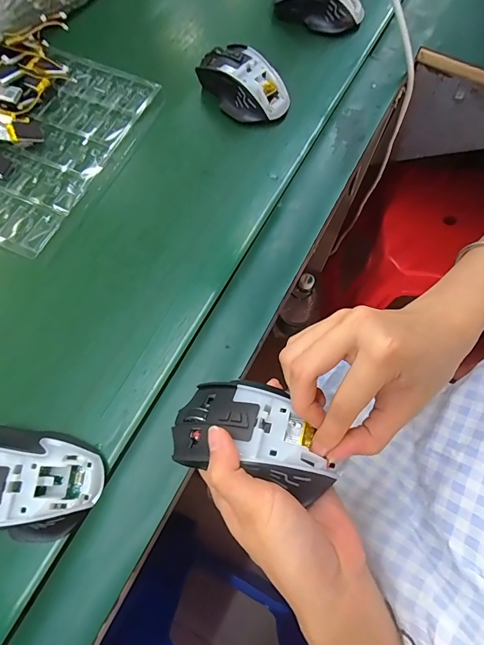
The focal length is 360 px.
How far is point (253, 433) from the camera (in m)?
0.219
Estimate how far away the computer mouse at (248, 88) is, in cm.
40.5
